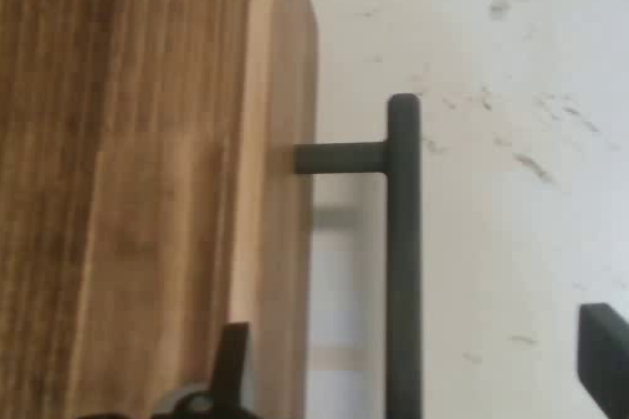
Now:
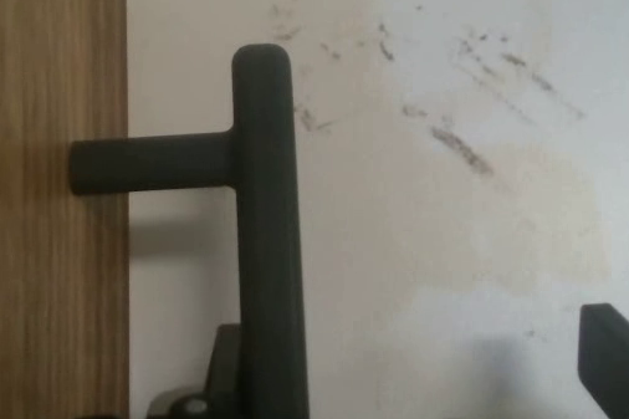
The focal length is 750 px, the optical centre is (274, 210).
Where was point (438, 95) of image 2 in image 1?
[520, 132]
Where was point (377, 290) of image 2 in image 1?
[473, 255]
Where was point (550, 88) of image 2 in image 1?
[597, 131]
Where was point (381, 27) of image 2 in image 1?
[483, 89]
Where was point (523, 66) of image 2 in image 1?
[579, 115]
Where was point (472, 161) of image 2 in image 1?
[542, 174]
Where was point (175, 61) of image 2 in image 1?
[347, 107]
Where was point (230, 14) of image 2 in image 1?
[383, 79]
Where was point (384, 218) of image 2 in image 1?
[480, 209]
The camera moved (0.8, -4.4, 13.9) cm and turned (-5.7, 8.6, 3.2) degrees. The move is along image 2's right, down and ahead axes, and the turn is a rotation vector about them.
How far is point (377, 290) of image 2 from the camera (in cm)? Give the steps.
In image 1: (473, 255)
Lens distortion: small
Without the rotation = (473, 255) rotated by (5.7, -8.6, -3.2) degrees = (356, 172)
Parallax in y = 172 - 290 = -118 px
Pixels from centre = 172 - 210 = -38 px
Depth = (focal length * move down - pixels from centre * move ahead) / parallax = (750 * (-4.4) - (-38) * 13.9) / (-118) = (-3300 - (-528.2)) / (-118) = -2771.8 / (-118) = 23.5 cm
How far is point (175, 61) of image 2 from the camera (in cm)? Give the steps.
In image 1: (347, 107)
Lens distortion: small
Without the rotation = (347, 107) rotated by (5.7, -8.6, -3.2) degrees = (226, 29)
Parallax in x = 226 - 175 = 51 px
Pixels from centre = 226 - 274 = -48 px
Depth = (focal length * move right - pixels from centre * move ahead) / parallax = (750 * 0.8 - (-48) * 13.9) / 51 = (600 - (-667.2)) / 51 = 1267.2 / 51 = 24.8 cm
